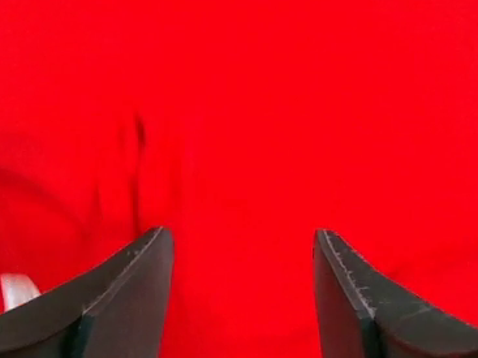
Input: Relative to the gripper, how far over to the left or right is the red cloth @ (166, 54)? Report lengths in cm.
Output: Just about 5.1 cm to the left.
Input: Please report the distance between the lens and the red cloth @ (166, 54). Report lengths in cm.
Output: Looks like 30.7 cm.
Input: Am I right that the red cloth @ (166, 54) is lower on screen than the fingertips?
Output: No.
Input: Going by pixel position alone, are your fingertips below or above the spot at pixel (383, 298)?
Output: The fingertips appear above the spot at pixel (383, 298) in the 2D image.
